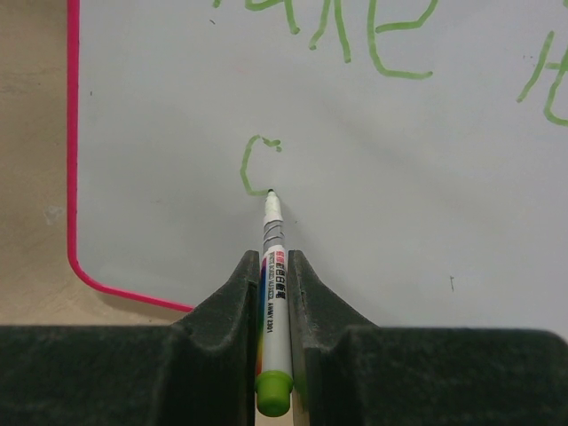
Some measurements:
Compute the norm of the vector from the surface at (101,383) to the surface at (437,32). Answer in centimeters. 19.8 cm.
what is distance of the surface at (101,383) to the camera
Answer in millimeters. 31 mm.
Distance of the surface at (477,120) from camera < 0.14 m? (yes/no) No.
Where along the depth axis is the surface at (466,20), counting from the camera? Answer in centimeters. 17.7 cm.
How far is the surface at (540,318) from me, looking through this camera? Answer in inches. 9.6 in.
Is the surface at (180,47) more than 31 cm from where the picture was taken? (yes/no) No.
